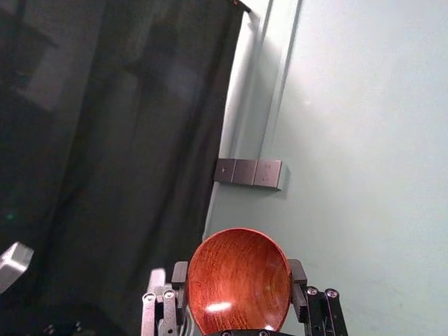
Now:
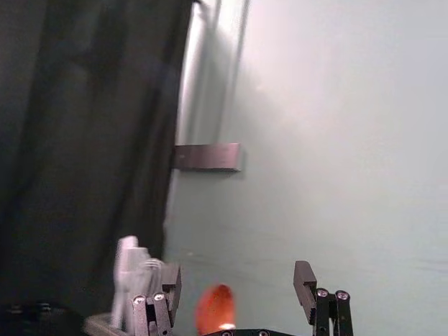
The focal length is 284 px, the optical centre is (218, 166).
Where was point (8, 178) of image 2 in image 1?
[60, 186]
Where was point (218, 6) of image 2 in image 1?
[268, 15]
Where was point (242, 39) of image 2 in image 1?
[291, 50]
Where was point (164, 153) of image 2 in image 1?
[205, 166]
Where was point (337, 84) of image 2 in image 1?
[396, 103]
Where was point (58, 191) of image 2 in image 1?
[103, 199]
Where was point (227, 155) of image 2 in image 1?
[269, 173]
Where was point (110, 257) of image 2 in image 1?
[147, 266]
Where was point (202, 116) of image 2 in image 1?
[245, 129]
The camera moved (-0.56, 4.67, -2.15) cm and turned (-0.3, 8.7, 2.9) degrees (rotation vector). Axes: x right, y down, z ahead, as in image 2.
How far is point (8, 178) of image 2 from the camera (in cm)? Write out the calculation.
Same point in image 1: (60, 186)
Lens distortion: small
Corrected for the turn = (60, 186) rotated by (0.3, -8.7, -2.9) degrees = (-1, 197)
Parallax in y = 197 - 178 = 19 px
Pixels from centre = 197 - 166 = 31 px
Depth = (focal length · move down - pixels from centre · move ahead) / parallax = (284 · 4.67 - 31 · (-2.15)) / 19 = (1326.28 - (-66.65)) / 19 = 1392.93 / 19 = 73.3 cm
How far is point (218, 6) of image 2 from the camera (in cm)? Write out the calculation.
Same point in image 1: (268, 15)
Lens distortion: small
Corrected for the turn = (268, 15) rotated by (0.3, -8.7, -2.9) degrees = (217, 14)
Parallax in y = 14 - 6 = 8 px, too small to triangulate
Depth by eye ≈ 110.8 cm
